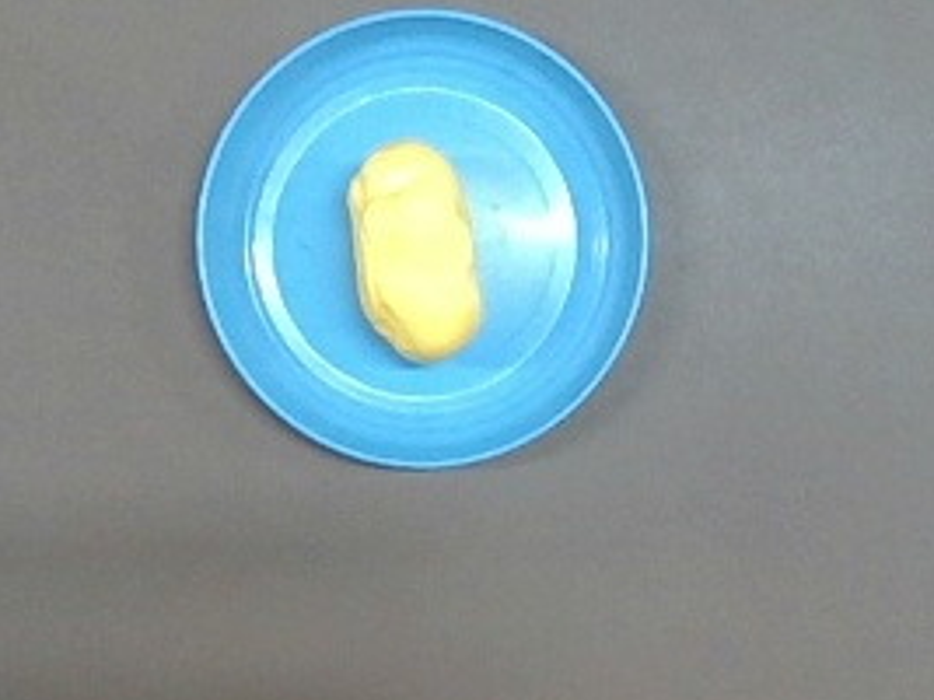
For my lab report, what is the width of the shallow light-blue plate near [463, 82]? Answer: Approx. 19.6 centimeters
